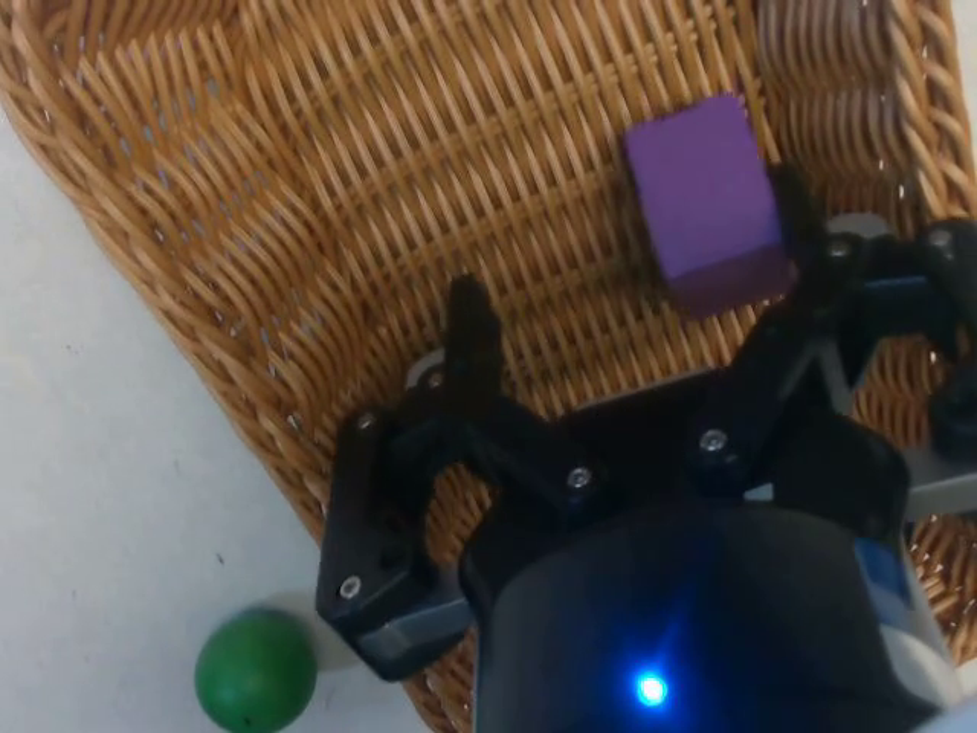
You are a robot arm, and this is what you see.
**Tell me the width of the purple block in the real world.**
3.1 centimeters.

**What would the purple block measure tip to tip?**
5.2 centimeters.

